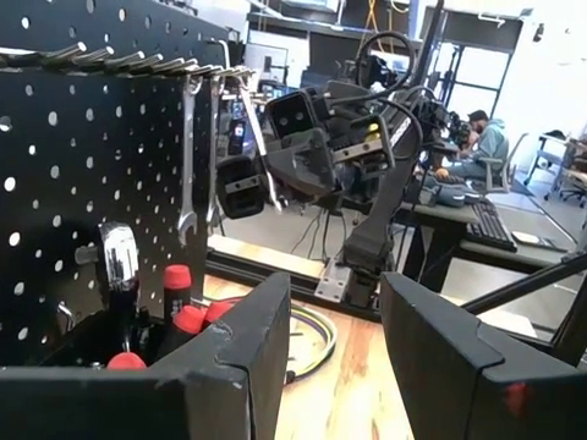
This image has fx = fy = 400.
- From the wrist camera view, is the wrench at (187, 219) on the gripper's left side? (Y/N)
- Y
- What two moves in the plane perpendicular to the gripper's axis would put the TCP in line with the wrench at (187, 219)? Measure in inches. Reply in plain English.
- Aligning the claw with the wrench at (187, 219) in the gripper's frame takes 4.7 inches left and 2.6 inches down.
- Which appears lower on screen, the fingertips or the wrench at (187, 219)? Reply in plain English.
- The fingertips are lower in the camera image.
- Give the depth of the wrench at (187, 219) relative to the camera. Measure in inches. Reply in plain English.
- The depth of the wrench at (187, 219) is 14.5 inches.
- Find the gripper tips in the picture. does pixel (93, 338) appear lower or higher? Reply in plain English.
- In the picture, pixel (93, 338) appears lower than the gripper tips.
